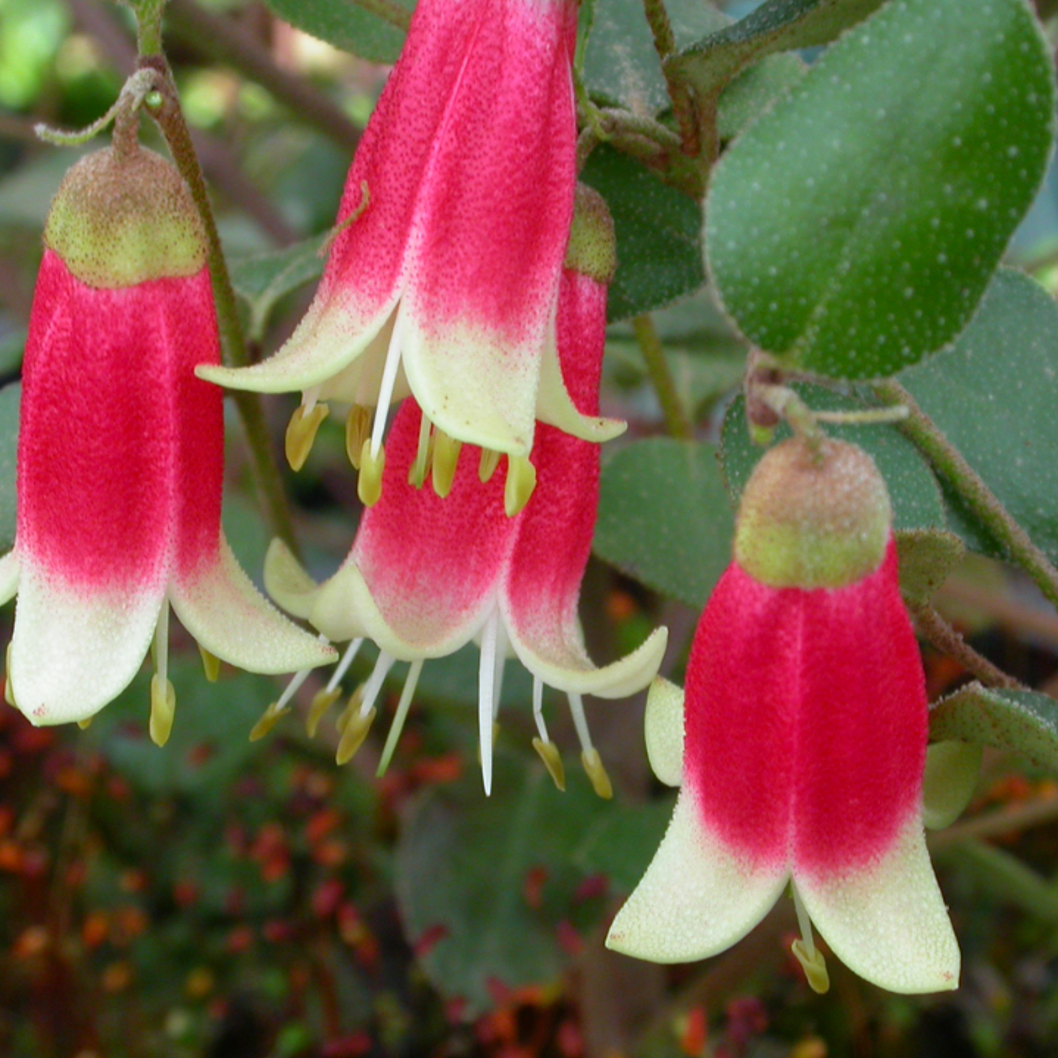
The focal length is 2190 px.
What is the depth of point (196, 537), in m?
0.115
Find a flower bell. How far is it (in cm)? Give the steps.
Location: (119, 459)
Edges: (128, 115), (155, 737)
Size in the image = sqrt((155 - 128)**2 + (737 - 115)**2) = 623 px
Physical size ~ 3.2 cm
Depth = focal length * physical size / size in the image = 2190 * 3.2 / 623 = 11.2 cm
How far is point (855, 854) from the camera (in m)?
0.107
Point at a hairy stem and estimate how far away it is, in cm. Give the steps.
Location: (222, 311)
Edges: (161, 55), (293, 549)
Size in the image = sqrt((293 - 161)**2 + (549 - 55)**2) = 511 px
Physical size ~ 3.0 cm
Depth = focal length * physical size / size in the image = 2190 * 3.0 / 511 = 12.9 cm
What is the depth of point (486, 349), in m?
0.107
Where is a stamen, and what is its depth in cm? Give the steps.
Location: (487, 699)
Edges: (486, 793), (492, 611)
Size in the image = sqrt((492 - 486)**2 + (793 - 611)**2) = 182 px
Physical size ~ 1.0 cm
Depth = focal length * physical size / size in the image = 2190 * 1.0 / 182 = 12.0 cm
